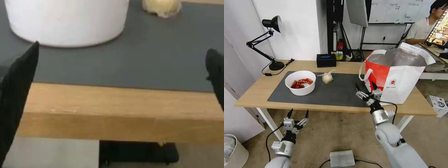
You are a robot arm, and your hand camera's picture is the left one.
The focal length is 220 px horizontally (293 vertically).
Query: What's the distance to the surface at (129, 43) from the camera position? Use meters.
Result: About 0.339m
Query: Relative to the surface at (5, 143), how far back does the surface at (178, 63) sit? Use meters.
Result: About 0.200m
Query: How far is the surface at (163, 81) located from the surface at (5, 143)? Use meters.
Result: About 0.194m
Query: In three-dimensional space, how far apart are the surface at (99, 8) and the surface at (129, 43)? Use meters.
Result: About 0.070m
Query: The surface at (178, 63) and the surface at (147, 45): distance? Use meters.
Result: About 0.058m
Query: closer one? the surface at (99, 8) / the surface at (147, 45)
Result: The surface at (99, 8)
